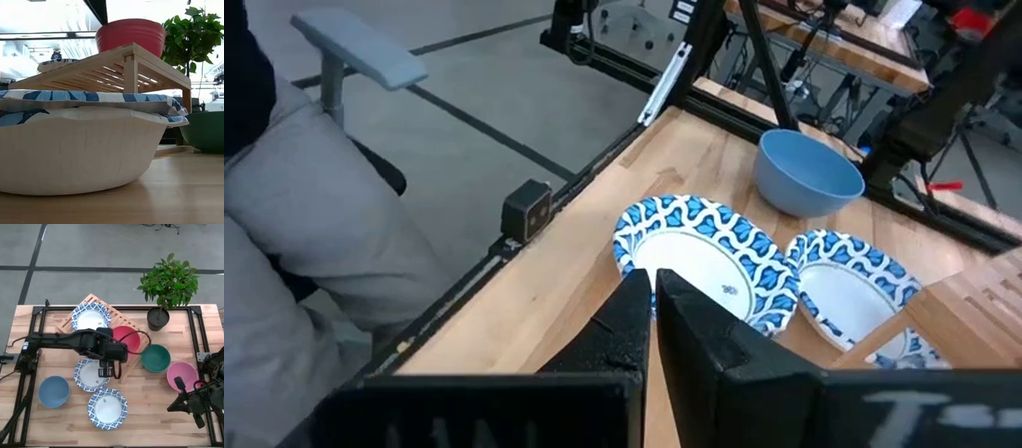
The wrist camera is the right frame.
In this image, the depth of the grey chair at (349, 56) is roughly 71 centimetres.
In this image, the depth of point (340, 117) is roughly 92 centimetres.
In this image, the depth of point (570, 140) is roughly 216 centimetres.
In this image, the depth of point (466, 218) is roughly 159 centimetres.
